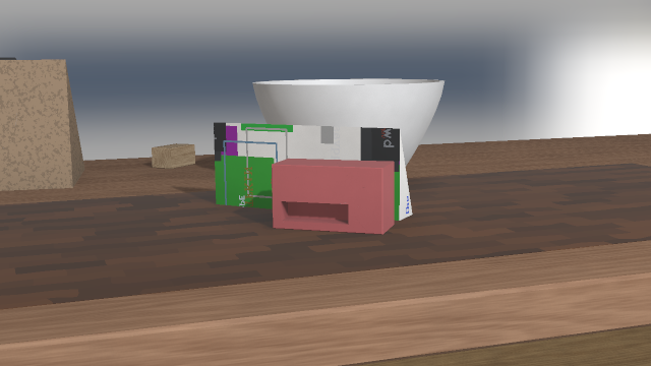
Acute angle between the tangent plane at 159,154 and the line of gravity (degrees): 1
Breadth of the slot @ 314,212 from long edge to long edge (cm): 1.3
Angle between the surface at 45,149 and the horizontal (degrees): 90
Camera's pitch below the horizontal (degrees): 9
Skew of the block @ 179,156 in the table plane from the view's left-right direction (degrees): 64
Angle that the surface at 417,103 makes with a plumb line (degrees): 19
